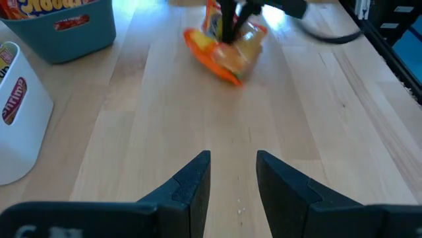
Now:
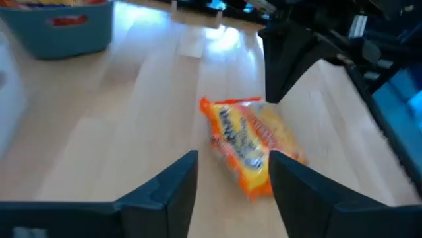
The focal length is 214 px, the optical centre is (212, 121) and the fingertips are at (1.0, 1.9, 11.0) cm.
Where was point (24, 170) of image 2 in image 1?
[60, 163]
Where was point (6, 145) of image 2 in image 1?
[41, 143]
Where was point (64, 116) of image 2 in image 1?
[84, 112]
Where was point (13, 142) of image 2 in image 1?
[46, 139]
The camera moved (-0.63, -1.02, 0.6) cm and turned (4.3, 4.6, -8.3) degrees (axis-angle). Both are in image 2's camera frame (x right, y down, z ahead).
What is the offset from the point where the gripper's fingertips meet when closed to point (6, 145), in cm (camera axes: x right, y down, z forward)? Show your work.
In image 1: (41, 143)
Lens distortion: small, but the parallax is too slight for a reliable depth
Depth ≈ 22.6 cm
Right of the camera ≈ -22.0 cm
Down from the camera ≈ 2.5 cm
Offset = (right, down, depth) - fingertips = (-22.0, 2.5, 22.6) - (1.0, 1.9, 11.0) = (-23.0, 0.6, 11.6) cm
Would closing now pinch that exact spot? no
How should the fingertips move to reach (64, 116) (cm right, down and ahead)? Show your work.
In image 1: (84, 112)
Lens distortion: small
Corrected for the turn = (84, 112) rotated by (-4.3, -4.6, 8.3) degrees = (62, 107)
Disparity in y = 107 - 116 = -9 px, too small to triangulate
Depth ≈ 26.5 cm
Right of the camera ≈ -18.6 cm
Down from the camera ≈ -0.7 cm
Offset = (right, down, depth) - fingertips = (-18.6, -0.7, 26.5) - (1.0, 1.9, 11.0) = (-19.6, -2.6, 15.5) cm
Would closing now pinch that exact spot? no
